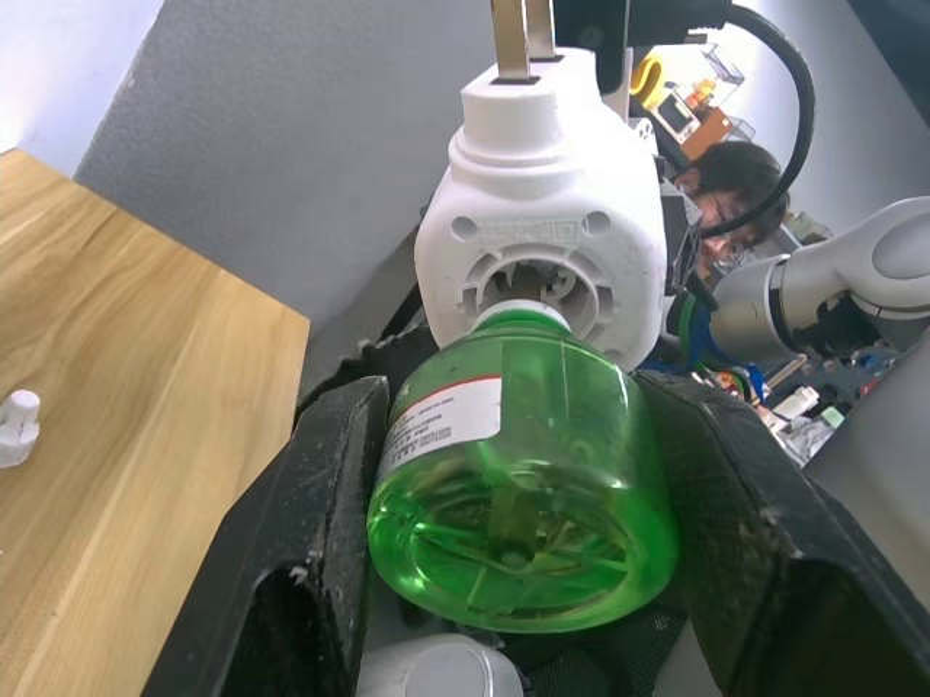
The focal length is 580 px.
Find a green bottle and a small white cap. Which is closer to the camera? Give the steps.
Green bottle: pixel (520, 516), depth ≈ 7.3 cm
Small white cap: pixel (21, 407), depth ≈ 28.0 cm
Depths: 7.3 < 28.0
Closer: green bottle
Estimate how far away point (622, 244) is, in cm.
10.5
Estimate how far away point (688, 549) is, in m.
0.075
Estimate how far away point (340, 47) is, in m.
0.697
